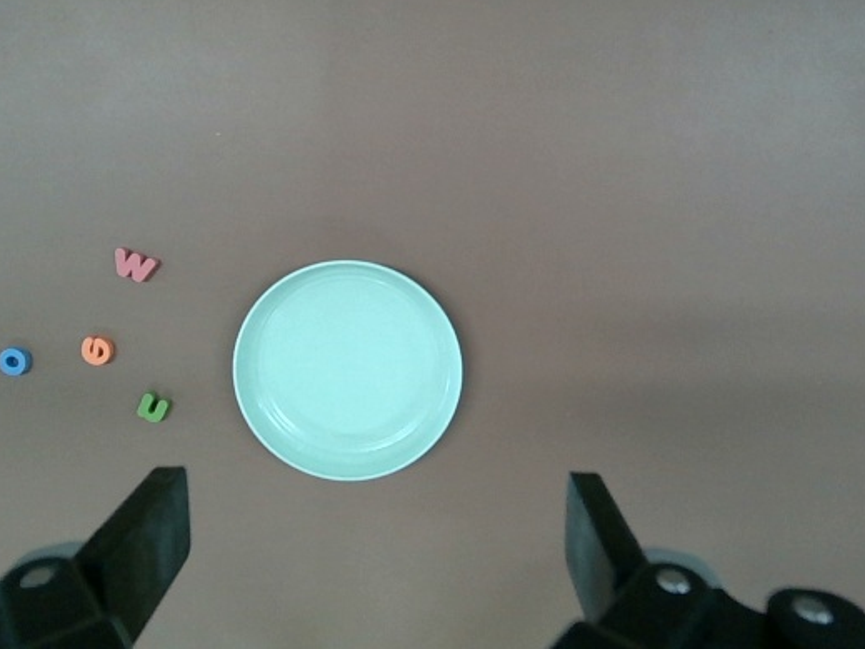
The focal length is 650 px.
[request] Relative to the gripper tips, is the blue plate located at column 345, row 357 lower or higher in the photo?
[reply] higher
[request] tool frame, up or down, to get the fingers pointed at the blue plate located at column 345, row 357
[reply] down
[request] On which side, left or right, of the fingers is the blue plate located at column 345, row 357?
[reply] left
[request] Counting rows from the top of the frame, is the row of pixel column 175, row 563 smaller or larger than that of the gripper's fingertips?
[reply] larger
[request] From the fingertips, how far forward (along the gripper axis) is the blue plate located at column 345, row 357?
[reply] around 407 mm
